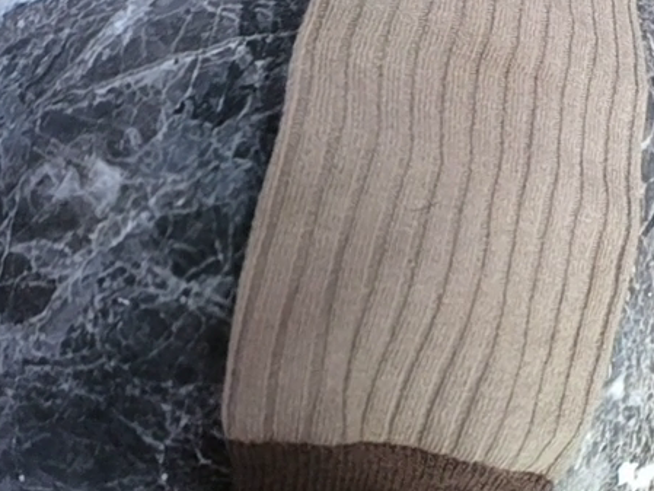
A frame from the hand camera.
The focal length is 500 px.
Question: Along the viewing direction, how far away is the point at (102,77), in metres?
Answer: About 0.088 metres.

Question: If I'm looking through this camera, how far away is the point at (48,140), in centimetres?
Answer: About 8.7 centimetres.

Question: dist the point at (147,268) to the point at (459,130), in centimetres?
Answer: About 6.6 centimetres.

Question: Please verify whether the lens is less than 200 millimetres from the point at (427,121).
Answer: Yes.

